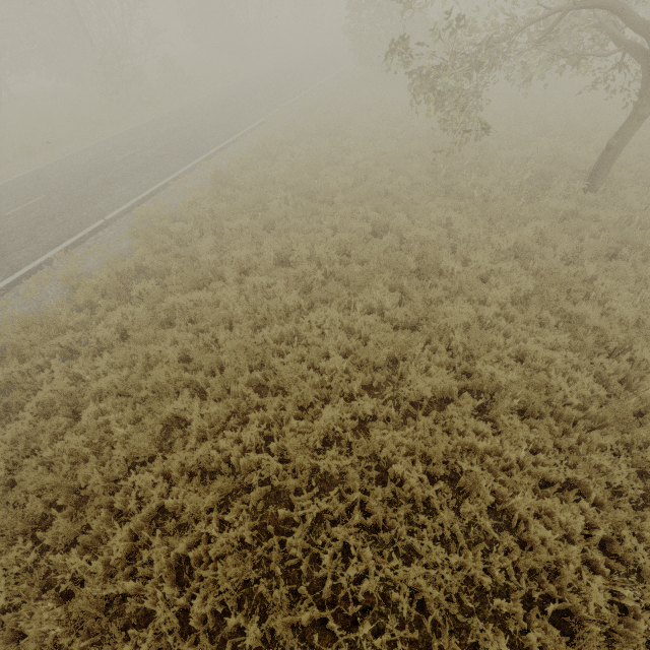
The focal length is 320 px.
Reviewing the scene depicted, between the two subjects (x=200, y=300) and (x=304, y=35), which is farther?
(x=304, y=35)

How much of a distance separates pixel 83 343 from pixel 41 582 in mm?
4443

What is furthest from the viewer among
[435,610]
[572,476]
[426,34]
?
[426,34]

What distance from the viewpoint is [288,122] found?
17609mm

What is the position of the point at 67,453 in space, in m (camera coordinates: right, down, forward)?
(-3.96, 1.98, 5.00)

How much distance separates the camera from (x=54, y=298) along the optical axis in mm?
8227

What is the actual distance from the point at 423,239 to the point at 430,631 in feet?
25.4

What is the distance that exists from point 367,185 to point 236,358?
26.0ft

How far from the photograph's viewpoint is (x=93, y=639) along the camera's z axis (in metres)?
3.78

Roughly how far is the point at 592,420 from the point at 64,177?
18.6m

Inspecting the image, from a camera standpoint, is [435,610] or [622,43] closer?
[435,610]

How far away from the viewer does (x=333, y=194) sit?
11.0 metres

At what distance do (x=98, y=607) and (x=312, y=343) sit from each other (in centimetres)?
476

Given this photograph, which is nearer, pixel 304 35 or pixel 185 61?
pixel 185 61

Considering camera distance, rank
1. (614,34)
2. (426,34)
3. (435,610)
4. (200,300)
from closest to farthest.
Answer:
1. (435,610)
2. (200,300)
3. (614,34)
4. (426,34)

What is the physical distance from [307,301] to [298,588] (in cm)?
531

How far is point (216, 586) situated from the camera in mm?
4059

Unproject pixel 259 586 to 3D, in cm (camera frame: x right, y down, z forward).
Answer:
(-80, 320, 397)

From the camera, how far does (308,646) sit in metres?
3.73

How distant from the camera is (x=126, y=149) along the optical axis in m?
15.2

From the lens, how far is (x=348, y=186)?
1122 centimetres

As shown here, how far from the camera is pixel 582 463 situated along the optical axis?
452cm

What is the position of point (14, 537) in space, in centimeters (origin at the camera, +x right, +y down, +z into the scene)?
(-434, 298, 455)
